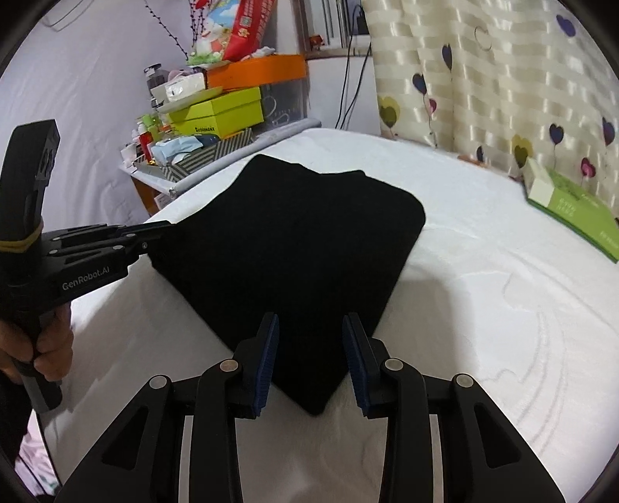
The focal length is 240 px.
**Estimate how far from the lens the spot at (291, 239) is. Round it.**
approx. 19 cm

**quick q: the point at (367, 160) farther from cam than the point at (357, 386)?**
yes

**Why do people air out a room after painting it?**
Fresh air clears the paint fumes and helps the paint dry.

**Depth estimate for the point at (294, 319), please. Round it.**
approx. 15 cm

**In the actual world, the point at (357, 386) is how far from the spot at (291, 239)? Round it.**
approx. 13 cm

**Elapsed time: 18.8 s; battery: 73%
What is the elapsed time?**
18.8 s

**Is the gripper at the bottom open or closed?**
Open

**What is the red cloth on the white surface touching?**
The cloth is black, not red; a handheld gripper is touching it.

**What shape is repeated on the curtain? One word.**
Heart

